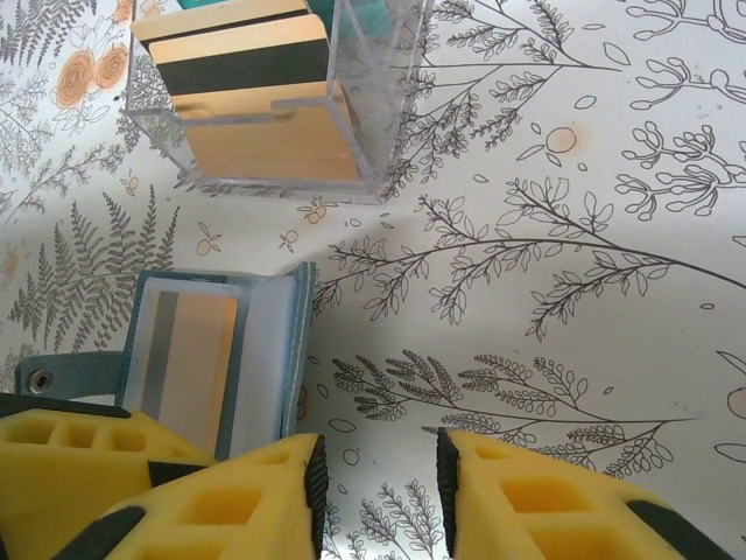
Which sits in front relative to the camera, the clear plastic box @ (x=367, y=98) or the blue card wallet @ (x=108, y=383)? the clear plastic box
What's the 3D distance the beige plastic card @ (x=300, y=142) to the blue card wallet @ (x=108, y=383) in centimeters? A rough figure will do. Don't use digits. fifteen centimetres
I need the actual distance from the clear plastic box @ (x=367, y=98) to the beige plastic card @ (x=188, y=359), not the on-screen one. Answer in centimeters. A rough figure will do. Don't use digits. thirteen centimetres
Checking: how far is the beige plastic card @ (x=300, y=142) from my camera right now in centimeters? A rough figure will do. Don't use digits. seventeen centimetres
